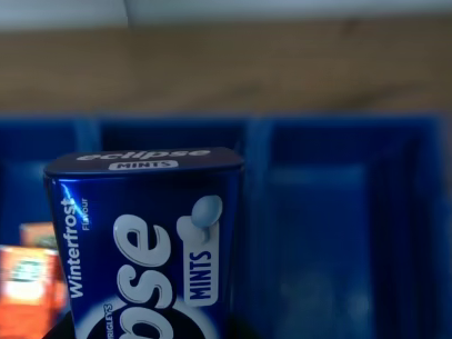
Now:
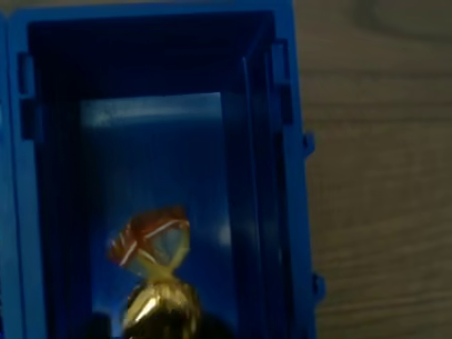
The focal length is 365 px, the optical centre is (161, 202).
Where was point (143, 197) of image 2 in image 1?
[300, 239]
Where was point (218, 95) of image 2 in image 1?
[361, 170]
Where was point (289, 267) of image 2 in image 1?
[438, 290]
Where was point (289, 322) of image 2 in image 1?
[437, 331]
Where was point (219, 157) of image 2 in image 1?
[359, 215]
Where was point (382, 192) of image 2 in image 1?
out of view
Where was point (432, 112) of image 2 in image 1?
out of view
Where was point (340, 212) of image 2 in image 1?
out of view
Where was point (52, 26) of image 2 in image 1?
[285, 127]
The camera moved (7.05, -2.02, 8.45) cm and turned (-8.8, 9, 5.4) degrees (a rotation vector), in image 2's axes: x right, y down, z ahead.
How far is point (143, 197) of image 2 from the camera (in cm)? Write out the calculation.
In image 1: (300, 239)
Lens distortion: small
Corrected for the turn = (300, 239) rotated by (8.8, -9, -5.4) degrees = (238, 172)
Shift in x = 238 − 143 = 95 px
Pixels from centre = 238 − 161 = 77 px
Depth = (focal length × move right − pixels from centre × move ahead) / shift = (365 × 7.05 − 77 × 8.45) / 95 = (2573.25 − 650.65) / 95 = 1922.6 / 95 = 20.2 cm
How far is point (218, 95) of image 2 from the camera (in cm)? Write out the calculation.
In image 1: (361, 170)
Lens distortion: small
Corrected for the turn = (361, 170) rotated by (8.8, -9, -5.4) degrees = (290, 101)
Shift in x = 290 − 218 = 72 px
Pixels from centre = 290 − 161 = 129 px
Depth = (focal length × move right − pixels from centre × move ahead) / shift = (365 × 7.05 − 129 × 8.45) / 72 = (2573.25 − 1090.05) / 72 = 1483.2 / 72 = 20.6 cm
